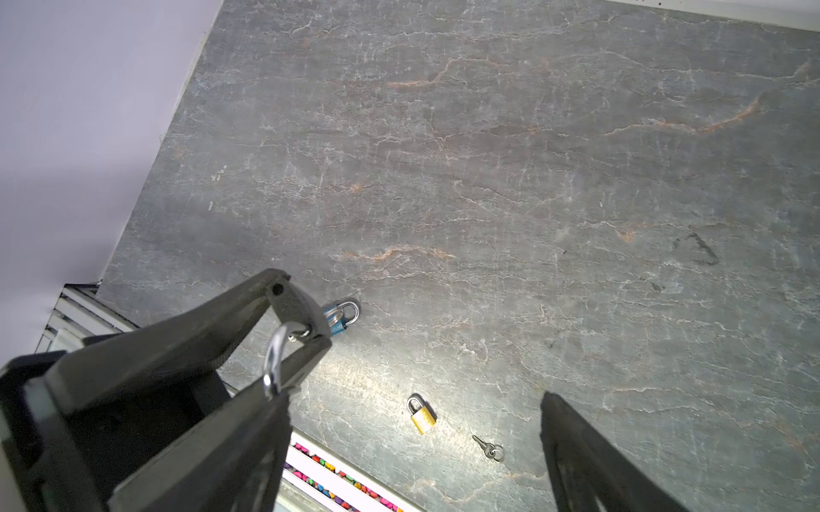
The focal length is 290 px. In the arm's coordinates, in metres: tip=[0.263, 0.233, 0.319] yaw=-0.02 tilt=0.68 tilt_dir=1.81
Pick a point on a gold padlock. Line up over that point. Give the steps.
Gold padlock: pixel (422, 416)
Going straight down, the gripper lands at: (458, 329)
Gap right in the image ≈ -0.051 m
Gap up in the image ≈ -0.104 m
Image right, in the arm's axes = (cos(yaw), sin(yaw)) = (cos(-0.02), sin(-0.02)) = (1.000, -0.020)
Image up, in the arm's axes = (-sin(yaw), cos(yaw)) = (0.020, 1.000)
Move = gap right * image right + gap up * image up = -0.051 * (1.000, -0.020) + (-0.104) * (0.020, 1.000) = (-0.053, -0.103) m
New position = tip + move = (0.263, 0.233) + (-0.053, -0.103) = (0.210, 0.130) m
Distance to move = sqrt((-0.053)^2 + (-0.103)^2) = 0.116 m
Lined up to begin with (within 0.02 m)? 0.116 >= 0.02, so no
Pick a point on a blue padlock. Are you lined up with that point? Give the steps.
Blue padlock: pixel (342, 312)
Going straight down, the gripper lands at: (458, 329)
Gap right in the image ≈ -0.168 m
Gap up in the image ≈ 0.021 m
Image right, in the arm's axes = (cos(yaw), sin(yaw)) = (cos(-0.02), sin(-0.02)) = (1.000, -0.020)
Image up, in the arm's axes = (-sin(yaw), cos(yaw)) = (0.020, 1.000)
Move = gap right * image right + gap up * image up = -0.168 * (1.000, -0.020) + 0.021 * (0.020, 1.000) = (-0.168, 0.024) m
New position = tip + move = (0.263, 0.233) + (-0.168, 0.024) = (0.095, 0.257) m
Distance to move = sqrt((-0.168)^2 + 0.024^2) = 0.170 m
Lined up (within 0.02 m)? 0.170 >= 0.02, so no
